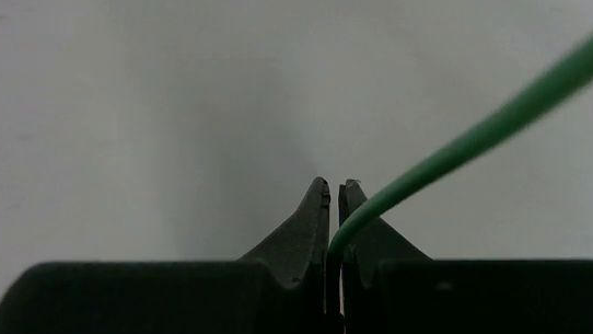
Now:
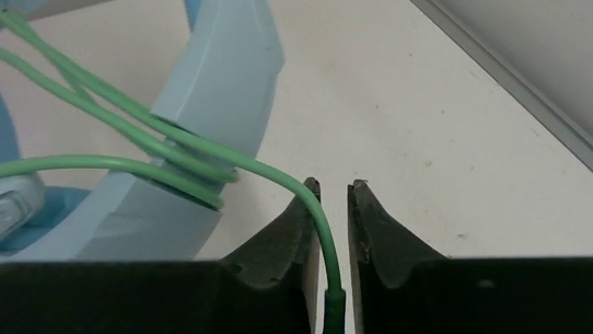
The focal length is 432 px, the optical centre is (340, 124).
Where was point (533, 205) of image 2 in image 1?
out of view
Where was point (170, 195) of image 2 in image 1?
moved
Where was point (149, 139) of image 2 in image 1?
moved
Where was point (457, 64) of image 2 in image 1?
out of view
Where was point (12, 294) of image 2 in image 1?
on the gripper
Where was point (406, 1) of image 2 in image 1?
out of view
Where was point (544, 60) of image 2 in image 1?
out of view
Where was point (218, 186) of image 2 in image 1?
moved
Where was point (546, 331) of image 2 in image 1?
on the gripper
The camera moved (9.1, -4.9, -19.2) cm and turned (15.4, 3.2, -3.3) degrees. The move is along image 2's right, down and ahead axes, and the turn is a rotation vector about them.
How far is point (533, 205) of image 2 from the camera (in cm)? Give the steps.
In image 1: out of view, so can't triangulate
Depth ≈ 45.1 cm
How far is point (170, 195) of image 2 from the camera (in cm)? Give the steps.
In image 1: it moved, so can't triangulate
Depth ≈ 11.3 cm
